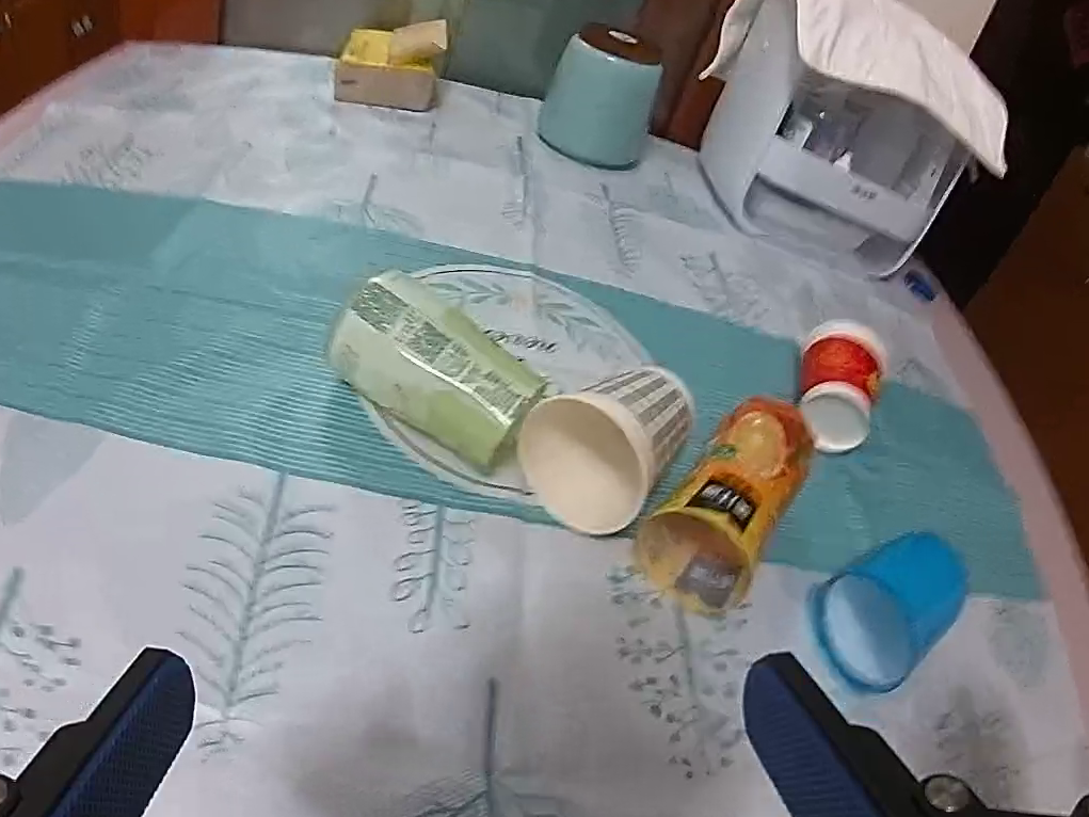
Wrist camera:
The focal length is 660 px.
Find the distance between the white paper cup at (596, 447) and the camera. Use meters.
0.316 meters
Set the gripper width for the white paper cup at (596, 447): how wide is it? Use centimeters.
6.7 centimeters
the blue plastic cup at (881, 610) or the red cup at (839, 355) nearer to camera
The blue plastic cup
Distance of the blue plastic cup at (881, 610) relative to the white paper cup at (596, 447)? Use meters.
0.184 meters
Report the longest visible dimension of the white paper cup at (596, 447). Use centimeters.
9.6 centimeters
